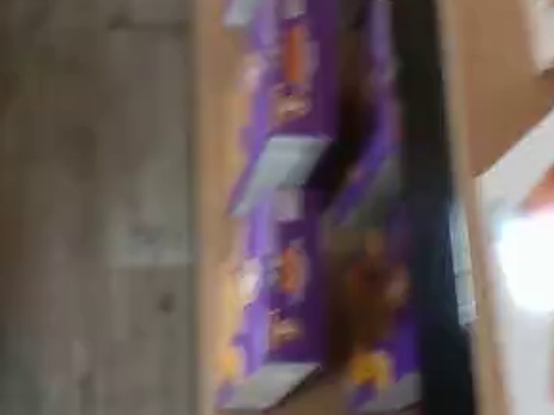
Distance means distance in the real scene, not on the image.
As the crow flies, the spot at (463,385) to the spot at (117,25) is 881 millimeters.
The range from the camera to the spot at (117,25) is 1215 millimeters.
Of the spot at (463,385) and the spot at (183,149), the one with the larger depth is the spot at (183,149).
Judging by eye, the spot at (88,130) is 1166 millimeters from the camera.
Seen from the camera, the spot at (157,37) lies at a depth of 1219 millimeters.
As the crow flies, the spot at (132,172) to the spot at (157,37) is 160 millimeters.
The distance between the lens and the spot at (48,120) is 1162 millimeters.
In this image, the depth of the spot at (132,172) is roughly 1158 millimeters.
